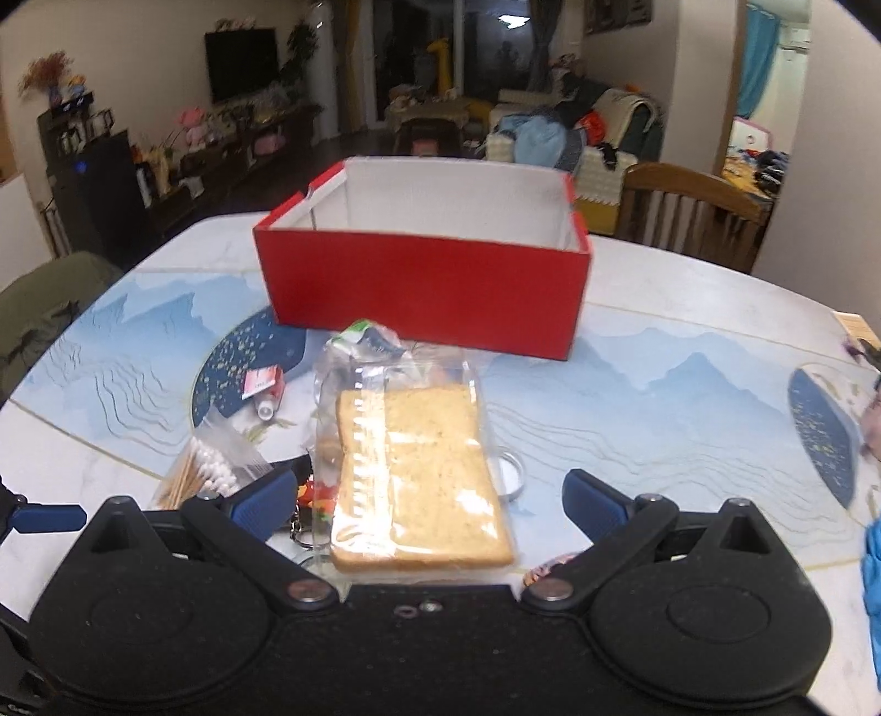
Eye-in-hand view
Operator: How far does the bagged bread lie from the point of view of this shot?
Robot: 18.2 centimetres
Operator: Width of the bagged bread please.
Robot: 7.2 centimetres
Operator: how far apart the bagged bread at pixel (x=417, y=500) and the red box at pixel (x=457, y=252)
Robot: 18.6 centimetres
